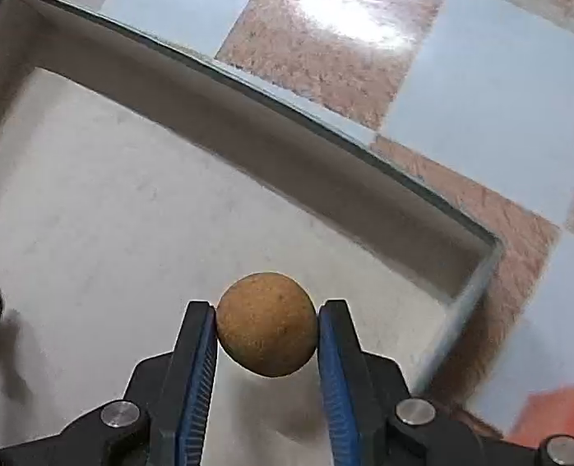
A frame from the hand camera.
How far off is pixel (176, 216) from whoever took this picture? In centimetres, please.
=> 16.7
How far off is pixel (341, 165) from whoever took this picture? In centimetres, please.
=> 13.9
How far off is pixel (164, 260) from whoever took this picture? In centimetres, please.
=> 16.6
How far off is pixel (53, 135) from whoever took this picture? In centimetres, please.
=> 18.6
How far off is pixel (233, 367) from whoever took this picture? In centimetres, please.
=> 15.5
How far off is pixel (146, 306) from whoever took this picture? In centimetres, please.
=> 16.5
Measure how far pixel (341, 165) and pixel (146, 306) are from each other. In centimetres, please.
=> 8.0
